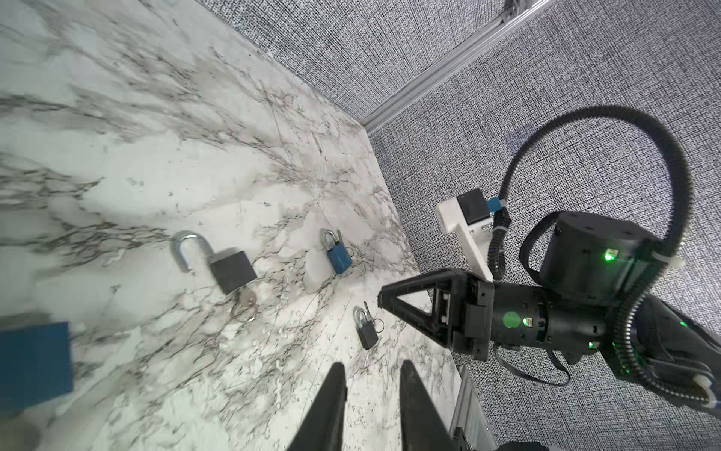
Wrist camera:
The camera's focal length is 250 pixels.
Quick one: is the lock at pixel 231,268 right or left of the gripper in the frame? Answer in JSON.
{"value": "left"}
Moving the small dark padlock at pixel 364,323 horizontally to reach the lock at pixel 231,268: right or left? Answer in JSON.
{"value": "left"}
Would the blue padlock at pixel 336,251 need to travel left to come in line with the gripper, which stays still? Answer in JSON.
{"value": false}
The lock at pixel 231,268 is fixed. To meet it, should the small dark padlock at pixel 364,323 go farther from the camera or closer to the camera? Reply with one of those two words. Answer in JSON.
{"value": "closer"}
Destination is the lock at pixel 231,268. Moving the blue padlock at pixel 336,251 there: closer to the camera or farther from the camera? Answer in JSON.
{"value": "closer"}
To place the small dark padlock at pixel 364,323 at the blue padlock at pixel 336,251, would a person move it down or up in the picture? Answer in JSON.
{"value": "up"}
